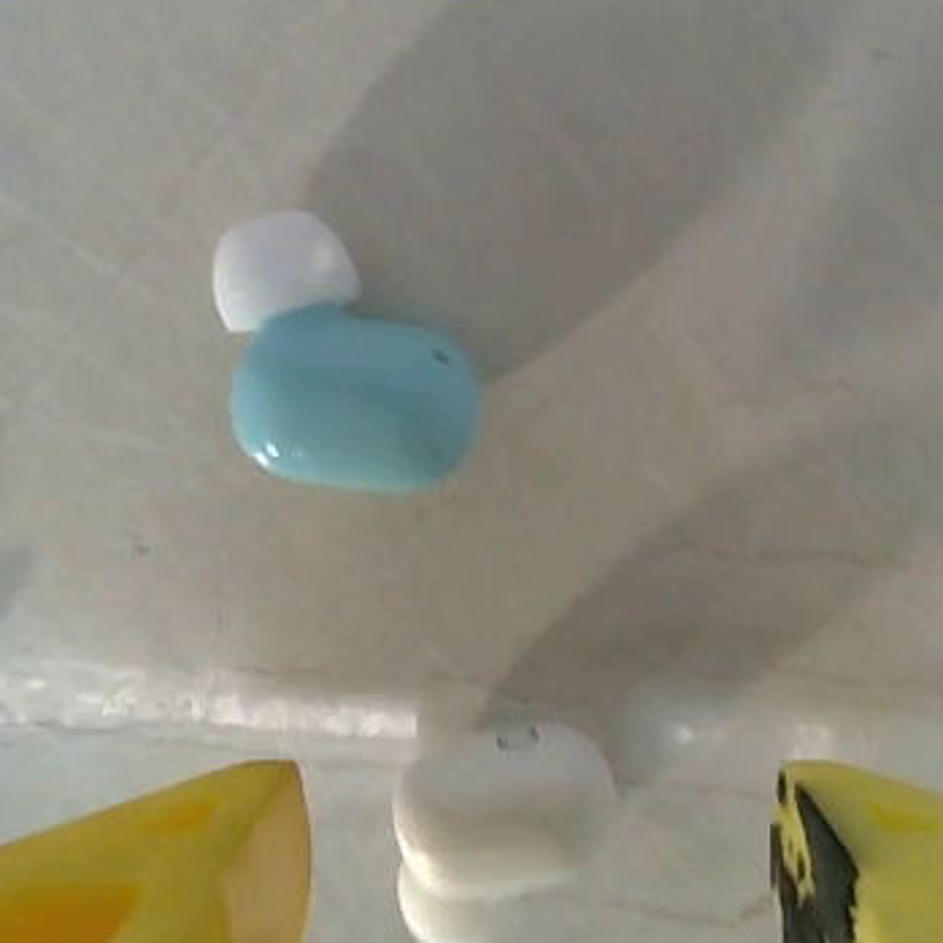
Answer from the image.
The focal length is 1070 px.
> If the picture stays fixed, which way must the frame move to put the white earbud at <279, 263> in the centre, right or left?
Left.
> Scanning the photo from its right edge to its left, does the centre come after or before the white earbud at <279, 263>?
Before.
